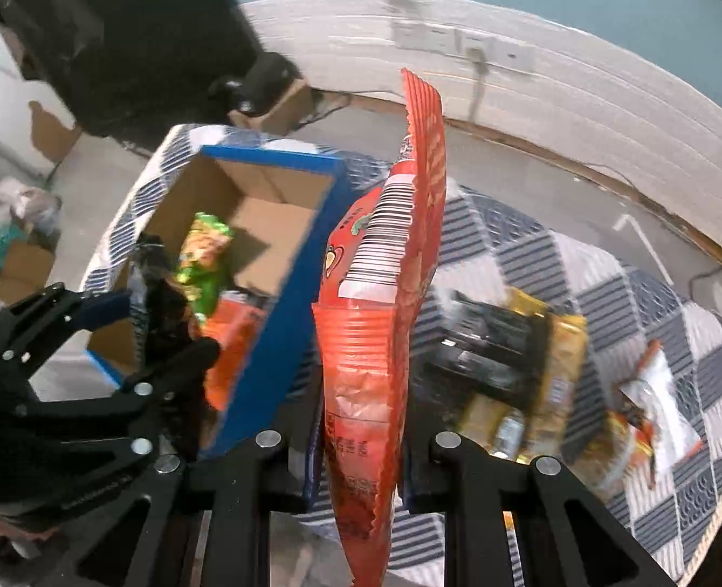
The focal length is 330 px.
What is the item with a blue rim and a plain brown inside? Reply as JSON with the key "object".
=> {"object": "open cardboard box"}
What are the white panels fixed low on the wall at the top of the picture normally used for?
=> Plugging in electrical devices
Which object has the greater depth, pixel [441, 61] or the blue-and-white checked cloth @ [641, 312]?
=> Pixel [441, 61]
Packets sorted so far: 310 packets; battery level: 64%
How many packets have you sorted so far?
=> 310 packets
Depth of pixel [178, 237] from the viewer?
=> 0.396 m
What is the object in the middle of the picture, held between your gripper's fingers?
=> A red snack packet
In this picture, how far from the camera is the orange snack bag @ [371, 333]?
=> 0.077 m
